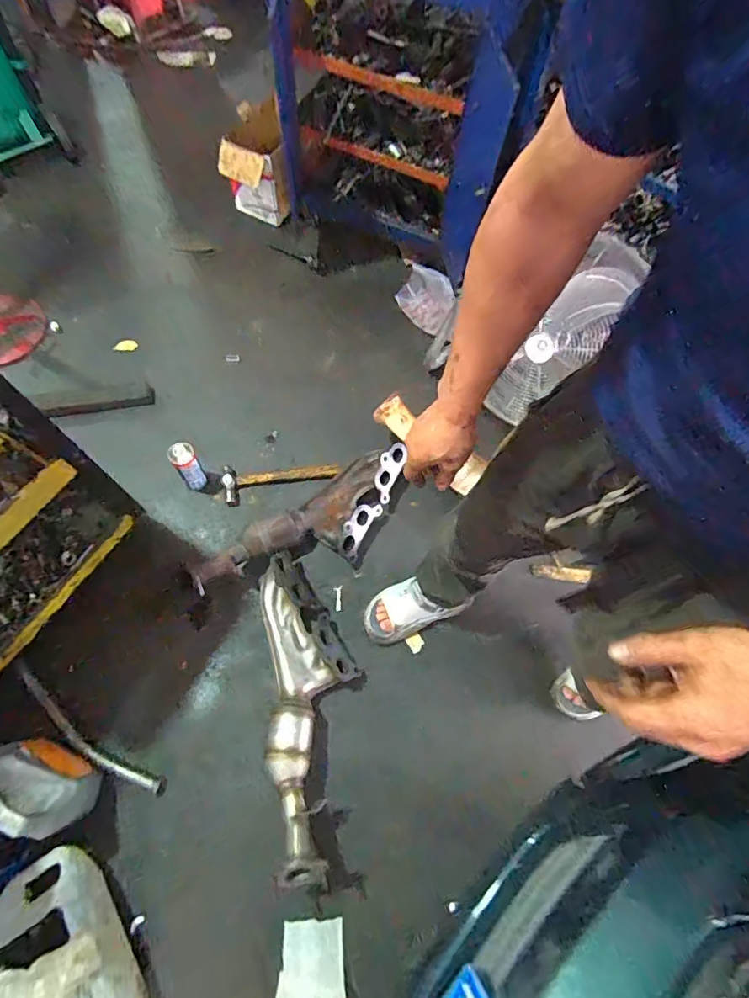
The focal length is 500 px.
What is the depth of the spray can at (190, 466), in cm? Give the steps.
Edges: (176, 442), (199, 491)
Real span ≈ 14.4 cm
Span in the image = √((199 - 176)² + (491 - 442)²) = 54 px
Depth = focal length × real span / span in the image = 500 × 14.4 / 54 = 133.3 cm
